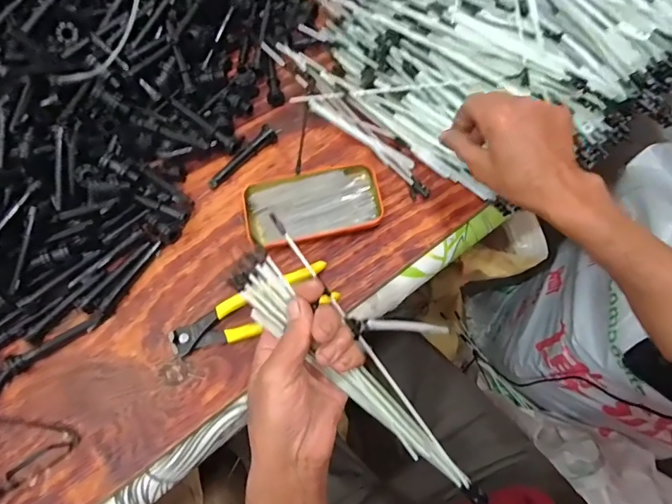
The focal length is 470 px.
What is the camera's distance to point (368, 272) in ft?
1.59

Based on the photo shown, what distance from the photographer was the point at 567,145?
0.38 meters

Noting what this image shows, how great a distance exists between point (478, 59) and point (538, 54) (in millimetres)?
61

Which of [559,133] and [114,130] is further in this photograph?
[114,130]

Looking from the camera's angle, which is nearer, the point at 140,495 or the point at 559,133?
the point at 559,133

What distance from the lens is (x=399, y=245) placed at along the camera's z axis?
0.50 meters

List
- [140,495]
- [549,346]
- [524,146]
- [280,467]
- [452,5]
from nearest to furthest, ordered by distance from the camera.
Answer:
[280,467]
[524,146]
[140,495]
[452,5]
[549,346]

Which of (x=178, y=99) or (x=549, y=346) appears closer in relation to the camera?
(x=178, y=99)

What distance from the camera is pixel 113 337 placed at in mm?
492

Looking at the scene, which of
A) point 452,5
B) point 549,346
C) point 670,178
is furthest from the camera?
point 549,346

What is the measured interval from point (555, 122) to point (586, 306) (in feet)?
1.23

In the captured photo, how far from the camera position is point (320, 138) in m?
0.57

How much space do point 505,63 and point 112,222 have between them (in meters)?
0.46

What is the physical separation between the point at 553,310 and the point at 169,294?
24.87 inches

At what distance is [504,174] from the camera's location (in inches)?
15.20

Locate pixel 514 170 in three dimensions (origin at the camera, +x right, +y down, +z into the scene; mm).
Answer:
(149, -67, 379)

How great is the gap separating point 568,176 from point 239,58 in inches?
16.96

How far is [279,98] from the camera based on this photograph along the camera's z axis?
22.63 inches

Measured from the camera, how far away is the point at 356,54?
565 millimetres

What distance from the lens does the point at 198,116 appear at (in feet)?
1.82

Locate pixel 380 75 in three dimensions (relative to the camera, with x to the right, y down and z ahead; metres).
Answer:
(0.054, -0.205, 0.553)

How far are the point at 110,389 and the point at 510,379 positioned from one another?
693 millimetres

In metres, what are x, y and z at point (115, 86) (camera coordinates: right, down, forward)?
(-0.244, -0.184, 0.554)
